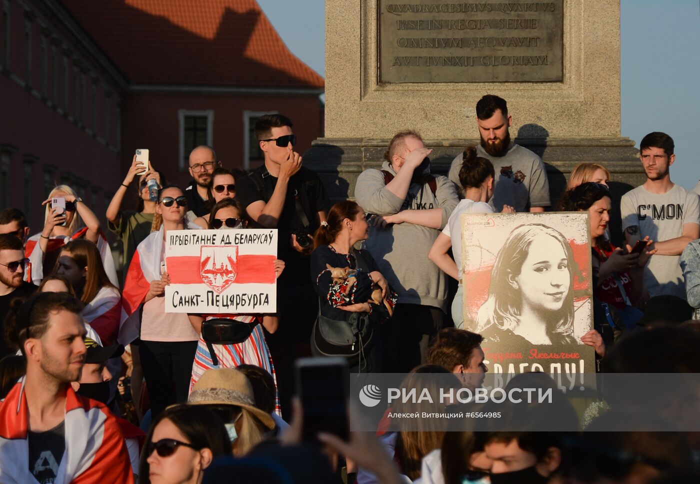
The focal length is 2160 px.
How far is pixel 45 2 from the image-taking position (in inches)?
2965

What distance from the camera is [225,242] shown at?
13.4m

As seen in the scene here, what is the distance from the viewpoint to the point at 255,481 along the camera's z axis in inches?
119

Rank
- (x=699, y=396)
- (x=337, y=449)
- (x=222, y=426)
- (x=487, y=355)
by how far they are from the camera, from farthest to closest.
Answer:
(x=487, y=355)
(x=222, y=426)
(x=699, y=396)
(x=337, y=449)

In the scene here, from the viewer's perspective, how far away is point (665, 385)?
4258mm

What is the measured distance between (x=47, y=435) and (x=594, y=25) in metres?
9.47

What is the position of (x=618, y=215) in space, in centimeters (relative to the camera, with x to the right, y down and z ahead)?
(198, -19, 1595)

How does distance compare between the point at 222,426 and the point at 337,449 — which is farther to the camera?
the point at 222,426

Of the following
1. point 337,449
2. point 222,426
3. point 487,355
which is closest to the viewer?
point 337,449

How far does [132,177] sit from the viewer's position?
1670 cm

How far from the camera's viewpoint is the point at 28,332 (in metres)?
9.39

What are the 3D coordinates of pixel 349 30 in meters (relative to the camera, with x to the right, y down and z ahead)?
(-0.01, -1.72, 17.58)

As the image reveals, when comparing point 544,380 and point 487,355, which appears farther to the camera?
point 487,355

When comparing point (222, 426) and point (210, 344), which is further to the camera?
point (210, 344)

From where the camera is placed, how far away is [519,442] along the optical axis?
584 cm

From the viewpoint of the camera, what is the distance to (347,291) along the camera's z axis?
41.1ft

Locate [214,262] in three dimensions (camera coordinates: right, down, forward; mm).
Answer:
(-832, 128, 13297)

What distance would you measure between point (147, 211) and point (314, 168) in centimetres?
136

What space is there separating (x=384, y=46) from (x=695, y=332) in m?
13.1

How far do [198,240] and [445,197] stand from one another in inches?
71.1

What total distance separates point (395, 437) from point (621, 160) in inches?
311

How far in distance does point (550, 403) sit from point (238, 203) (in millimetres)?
7729

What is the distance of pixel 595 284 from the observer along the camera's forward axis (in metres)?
13.1
